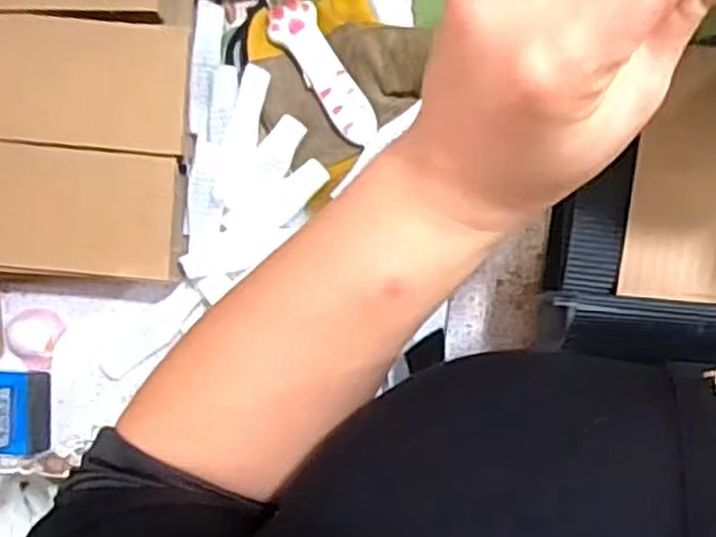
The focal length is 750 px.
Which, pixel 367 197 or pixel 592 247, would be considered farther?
pixel 592 247

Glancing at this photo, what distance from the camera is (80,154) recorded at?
20.84 inches

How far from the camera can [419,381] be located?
26.2cm

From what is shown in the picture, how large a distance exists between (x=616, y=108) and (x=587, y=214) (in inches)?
8.53

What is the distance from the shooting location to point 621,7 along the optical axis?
0.179m

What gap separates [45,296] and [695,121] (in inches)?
18.21

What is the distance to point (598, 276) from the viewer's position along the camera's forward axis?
0.419m

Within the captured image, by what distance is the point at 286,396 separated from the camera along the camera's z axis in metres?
0.270

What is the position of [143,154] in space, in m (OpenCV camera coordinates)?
(-0.141, -0.070, 0.524)

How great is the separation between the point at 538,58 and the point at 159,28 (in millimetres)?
400

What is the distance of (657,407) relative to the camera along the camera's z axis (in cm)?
21.5

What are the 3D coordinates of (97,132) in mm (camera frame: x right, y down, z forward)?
(-171, -85, 528)

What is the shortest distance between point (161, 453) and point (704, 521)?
199 mm

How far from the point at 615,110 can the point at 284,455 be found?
158 mm

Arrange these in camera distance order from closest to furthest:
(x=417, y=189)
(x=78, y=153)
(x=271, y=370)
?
(x=417, y=189)
(x=271, y=370)
(x=78, y=153)

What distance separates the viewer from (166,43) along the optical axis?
1.734 feet

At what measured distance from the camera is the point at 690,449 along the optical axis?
0.199 m

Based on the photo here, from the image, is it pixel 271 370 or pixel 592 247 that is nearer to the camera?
pixel 271 370

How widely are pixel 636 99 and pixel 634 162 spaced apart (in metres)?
0.217

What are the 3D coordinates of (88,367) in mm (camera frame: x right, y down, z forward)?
(-215, 83, 604)

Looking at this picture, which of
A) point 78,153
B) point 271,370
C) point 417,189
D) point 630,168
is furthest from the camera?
point 78,153

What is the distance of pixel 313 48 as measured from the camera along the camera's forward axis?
559 millimetres

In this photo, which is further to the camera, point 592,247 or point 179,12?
point 179,12
